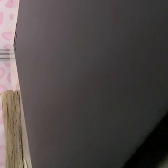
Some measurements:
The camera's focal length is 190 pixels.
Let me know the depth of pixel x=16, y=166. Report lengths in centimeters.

About 37.4 cm.

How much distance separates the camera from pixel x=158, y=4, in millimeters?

About 54 mm.

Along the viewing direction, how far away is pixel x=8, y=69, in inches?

About 28.5 in.

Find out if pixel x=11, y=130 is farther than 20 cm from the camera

Yes.

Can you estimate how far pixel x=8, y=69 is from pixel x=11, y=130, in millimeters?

About 396 mm.

